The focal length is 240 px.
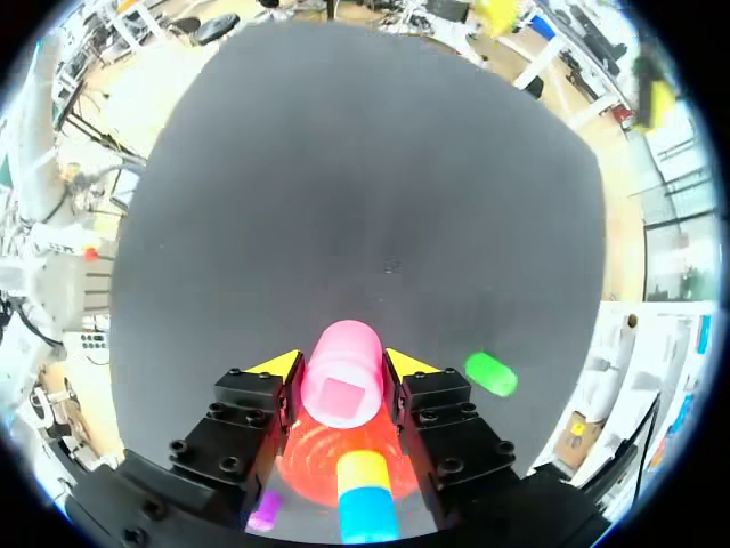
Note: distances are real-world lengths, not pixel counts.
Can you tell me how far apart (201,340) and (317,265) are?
14.3 centimetres

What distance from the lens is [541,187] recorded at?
0.21m

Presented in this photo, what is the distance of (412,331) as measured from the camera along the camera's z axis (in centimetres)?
20.5

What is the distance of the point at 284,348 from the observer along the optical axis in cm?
20.2

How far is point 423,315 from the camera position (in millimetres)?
206

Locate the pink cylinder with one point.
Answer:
(343, 394)

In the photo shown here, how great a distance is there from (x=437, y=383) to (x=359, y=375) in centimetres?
2.9

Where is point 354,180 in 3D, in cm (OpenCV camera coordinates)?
(0.3, -7.7, 20.8)

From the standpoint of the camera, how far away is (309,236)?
0.20 metres

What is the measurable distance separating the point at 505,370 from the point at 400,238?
0.15 m

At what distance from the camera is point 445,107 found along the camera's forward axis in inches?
8.34

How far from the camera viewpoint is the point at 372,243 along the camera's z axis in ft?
0.68

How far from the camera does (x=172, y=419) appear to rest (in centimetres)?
19.3

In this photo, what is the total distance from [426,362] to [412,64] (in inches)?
13.36

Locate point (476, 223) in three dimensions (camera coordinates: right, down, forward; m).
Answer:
(0.121, -0.042, 0.209)
